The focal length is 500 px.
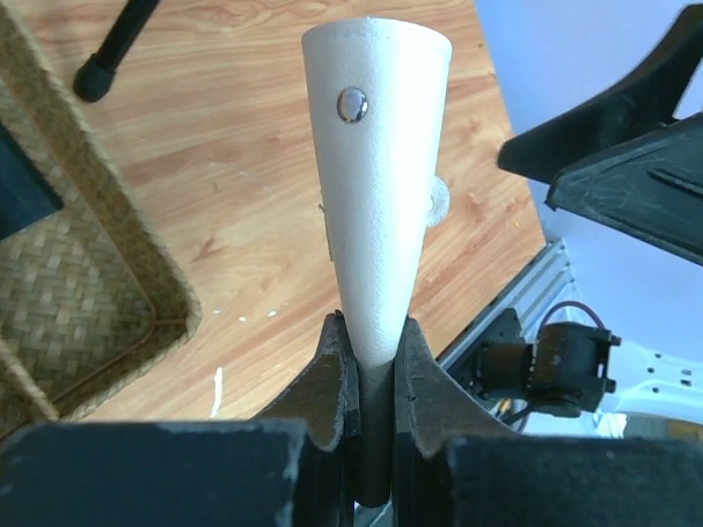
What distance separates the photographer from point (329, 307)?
1.424 feet

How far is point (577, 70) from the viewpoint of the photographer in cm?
65.1

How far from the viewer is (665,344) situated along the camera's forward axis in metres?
0.741

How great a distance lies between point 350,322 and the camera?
111 mm

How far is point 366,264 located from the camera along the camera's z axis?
0.344 feet

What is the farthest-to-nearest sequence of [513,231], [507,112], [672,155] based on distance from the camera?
[507,112] > [513,231] > [672,155]

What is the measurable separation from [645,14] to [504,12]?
0.595ft

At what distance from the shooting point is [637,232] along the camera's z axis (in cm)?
18.1

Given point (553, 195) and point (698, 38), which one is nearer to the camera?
point (553, 195)

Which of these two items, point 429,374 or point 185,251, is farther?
point 185,251

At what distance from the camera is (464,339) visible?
566 millimetres

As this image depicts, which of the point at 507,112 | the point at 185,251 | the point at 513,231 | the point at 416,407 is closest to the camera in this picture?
the point at 416,407

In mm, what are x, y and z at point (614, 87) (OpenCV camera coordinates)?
(128, -85, 234)

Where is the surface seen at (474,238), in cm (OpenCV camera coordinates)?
(15.0, -3.1, 60.3)

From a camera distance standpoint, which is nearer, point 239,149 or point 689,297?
point 239,149

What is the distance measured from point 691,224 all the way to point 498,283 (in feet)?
1.507

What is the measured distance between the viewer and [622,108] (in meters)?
0.230

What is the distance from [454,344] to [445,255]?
0.333 ft

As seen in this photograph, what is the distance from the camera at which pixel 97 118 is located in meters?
0.321

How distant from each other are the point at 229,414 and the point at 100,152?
19.6cm

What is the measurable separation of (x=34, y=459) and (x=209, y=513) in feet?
0.042

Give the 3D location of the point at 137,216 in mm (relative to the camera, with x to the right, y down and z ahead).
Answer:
(-112, -25, 271)

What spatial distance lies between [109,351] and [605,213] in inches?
11.08
